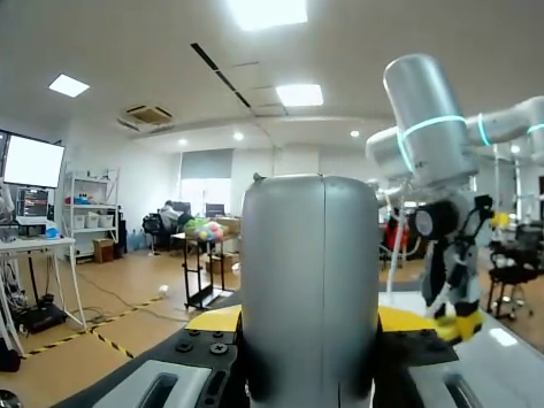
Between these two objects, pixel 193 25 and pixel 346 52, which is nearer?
pixel 193 25

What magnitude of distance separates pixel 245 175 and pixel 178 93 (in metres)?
2.500

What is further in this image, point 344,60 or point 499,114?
point 344,60

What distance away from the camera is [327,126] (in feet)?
13.846

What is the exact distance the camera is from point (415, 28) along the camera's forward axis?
145.3 centimetres

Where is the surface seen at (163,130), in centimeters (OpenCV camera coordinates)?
(-222.9, -145.0, 443.6)

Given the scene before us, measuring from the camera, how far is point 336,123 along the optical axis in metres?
4.034

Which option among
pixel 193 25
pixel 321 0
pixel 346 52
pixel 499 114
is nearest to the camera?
pixel 499 114

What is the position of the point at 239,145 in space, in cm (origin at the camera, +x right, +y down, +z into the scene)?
(-73.0, -127.7, 523.9)

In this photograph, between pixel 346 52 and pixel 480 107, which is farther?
pixel 480 107

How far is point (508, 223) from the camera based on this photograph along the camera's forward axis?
2996mm

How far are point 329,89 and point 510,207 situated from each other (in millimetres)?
4471

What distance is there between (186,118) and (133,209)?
229.4 cm

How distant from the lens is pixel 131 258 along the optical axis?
406.0cm

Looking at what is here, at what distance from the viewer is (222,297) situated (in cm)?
258.7

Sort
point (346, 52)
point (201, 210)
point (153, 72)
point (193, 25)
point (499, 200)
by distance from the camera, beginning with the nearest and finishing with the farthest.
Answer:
point (193, 25), point (346, 52), point (153, 72), point (499, 200), point (201, 210)

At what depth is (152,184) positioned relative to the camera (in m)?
5.206

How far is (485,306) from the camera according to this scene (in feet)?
5.131

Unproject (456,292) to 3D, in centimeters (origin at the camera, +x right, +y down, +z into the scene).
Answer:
(21.0, 10.7, 21.1)

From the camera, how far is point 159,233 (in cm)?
465.8

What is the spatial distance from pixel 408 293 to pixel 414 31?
7.275 ft

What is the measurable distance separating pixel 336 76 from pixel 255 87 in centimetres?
107.7

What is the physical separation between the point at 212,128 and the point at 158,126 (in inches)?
47.42
